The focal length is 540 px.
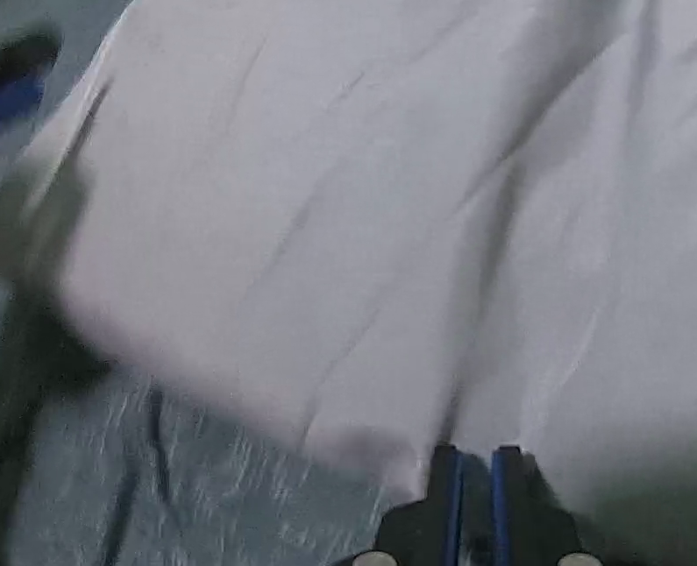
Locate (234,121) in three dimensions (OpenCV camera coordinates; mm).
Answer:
(-40, -54, 174)

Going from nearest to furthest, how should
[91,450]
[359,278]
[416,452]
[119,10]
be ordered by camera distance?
1. [416,452]
2. [359,278]
3. [91,450]
4. [119,10]

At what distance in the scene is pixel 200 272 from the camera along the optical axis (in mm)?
161

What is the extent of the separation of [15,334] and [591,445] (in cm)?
25.1

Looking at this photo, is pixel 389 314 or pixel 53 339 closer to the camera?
pixel 389 314

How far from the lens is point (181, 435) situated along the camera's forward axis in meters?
0.16

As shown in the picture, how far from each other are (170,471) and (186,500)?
11mm

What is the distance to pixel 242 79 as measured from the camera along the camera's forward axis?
0.18m

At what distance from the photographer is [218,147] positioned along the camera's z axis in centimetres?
17.4

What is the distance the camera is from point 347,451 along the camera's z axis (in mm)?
128

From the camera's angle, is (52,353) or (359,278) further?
(52,353)

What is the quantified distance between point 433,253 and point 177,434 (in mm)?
96

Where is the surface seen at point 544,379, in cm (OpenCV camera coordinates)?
(4.1, 2.1, 10.8)

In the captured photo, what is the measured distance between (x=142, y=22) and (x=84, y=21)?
0.21 metres

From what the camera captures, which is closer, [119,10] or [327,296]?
[327,296]

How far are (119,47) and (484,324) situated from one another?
21.8 cm

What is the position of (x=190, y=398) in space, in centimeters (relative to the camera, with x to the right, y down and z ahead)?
(-4.9, 3.4, 15.8)

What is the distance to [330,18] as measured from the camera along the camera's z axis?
0.563ft

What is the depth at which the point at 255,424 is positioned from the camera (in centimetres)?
14.4

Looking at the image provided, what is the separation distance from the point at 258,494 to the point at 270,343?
0.04 meters

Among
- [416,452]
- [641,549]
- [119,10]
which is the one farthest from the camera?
[119,10]

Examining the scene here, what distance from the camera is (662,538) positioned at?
0.09 m

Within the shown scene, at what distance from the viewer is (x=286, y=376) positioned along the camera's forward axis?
139 millimetres
